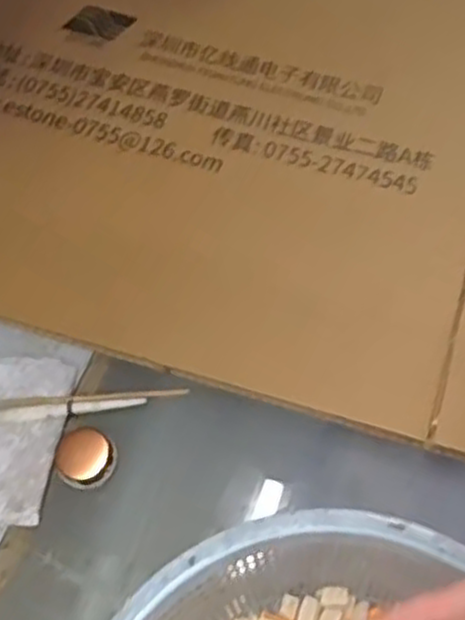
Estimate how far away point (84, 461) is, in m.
0.479
